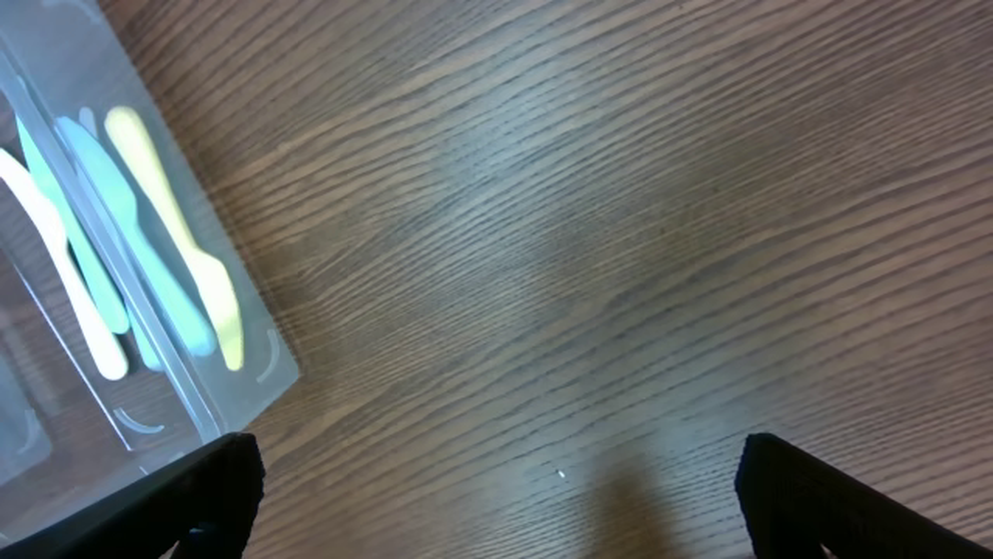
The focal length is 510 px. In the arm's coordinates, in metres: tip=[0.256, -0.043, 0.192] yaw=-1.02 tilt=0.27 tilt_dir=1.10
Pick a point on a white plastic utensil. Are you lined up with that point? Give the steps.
White plastic utensil: pixel (101, 342)
Spot straight below the gripper: (543, 269)
Offset right in the image ≈ -0.301 m
Offset up in the image ≈ -0.059 m
Image right, in the arm's axes = (cos(yaw), sin(yaw)) = (cos(-1.02), sin(-1.02)) = (0.523, -0.852)
Image up, in the arm's axes = (-sin(yaw), cos(yaw)) = (0.852, 0.523)
Move = offset right × image right + offset up × image up = -0.301 × (0.523, -0.852) + (-0.059) × (0.852, 0.523) = (-0.208, 0.226) m
Target = tip + move = (0.256, -0.043) + (-0.208, 0.226) = (0.048, 0.183) m
Distance to move = √((-0.208)² + 0.226²) = 0.307 m
Lined up (within 0.02 m)? 0.307 ≥ 0.02, so no
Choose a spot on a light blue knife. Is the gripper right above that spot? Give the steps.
Light blue knife: pixel (194, 333)
Spot straight below the gripper: (543, 269)
Offset right in the image ≈ -0.226 m
Offset up in the image ≈ -0.048 m
Image right, in the arm's axes = (cos(yaw), sin(yaw)) = (cos(-1.02), sin(-1.02)) = (0.523, -0.852)
Image up, in the arm's axes = (-sin(yaw), cos(yaw)) = (0.852, 0.523)
Move = offset right × image right + offset up × image up = -0.226 × (0.523, -0.852) + (-0.048) × (0.852, 0.523) = (-0.159, 0.167) m
Target = tip + move = (0.256, -0.043) + (-0.159, 0.167) = (0.097, 0.124) m
Distance to move = √((-0.159)² + 0.167²) = 0.231 m
Lined up (within 0.02 m)? 0.231 ≥ 0.02, so no
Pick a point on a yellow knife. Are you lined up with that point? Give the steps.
Yellow knife: pixel (126, 126)
Spot straight below the gripper: (543, 269)
Offset right in the image ≈ -0.255 m
Offset up in the image ≈ 0.082 m
Image right, in the arm's axes = (cos(yaw), sin(yaw)) = (cos(-1.02), sin(-1.02)) = (0.523, -0.852)
Image up, in the arm's axes = (-sin(yaw), cos(yaw)) = (0.852, 0.523)
Move = offset right × image right + offset up × image up = -0.255 × (0.523, -0.852) + 0.082 × (0.852, 0.523) = (-0.064, 0.260) m
Target = tip + move = (0.256, -0.043) + (-0.064, 0.260) = (0.192, 0.217) m
Distance to move = √((-0.064)² + 0.260²) = 0.268 m
Lined up (within 0.02 m)? 0.268 ≥ 0.02, so no
